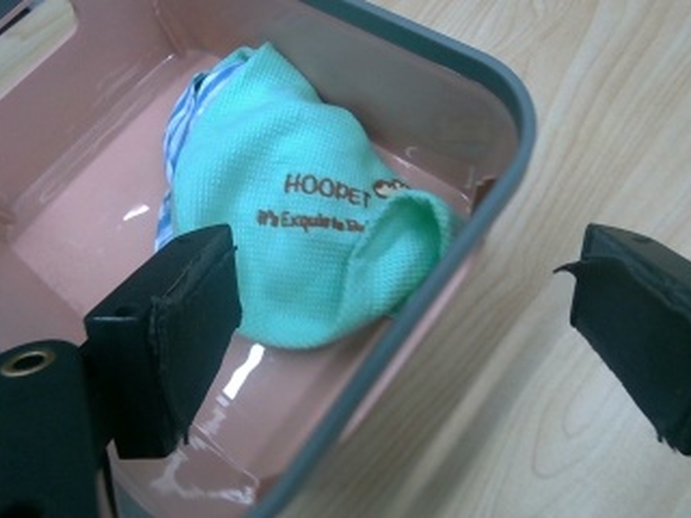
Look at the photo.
<question>What depth would a depth sensor at the camera report for the point at (564,350)?</question>
<answer>21.0 cm.</answer>
<question>Does the point at (22,253) or the point at (471,335) sit farther from the camera?</question>
<answer>The point at (22,253).</answer>
<question>Point to a teal cloth, then give the depth in centimetres. Answer "null" if you can't see it.</question>
<answer>(320,244), 21.4 cm</answer>
<question>Find the bin. Give the pixel, then the depth in centimetres. Answer "null" if you can't see it.</question>
<answer>(515,102), 17.3 cm</answer>
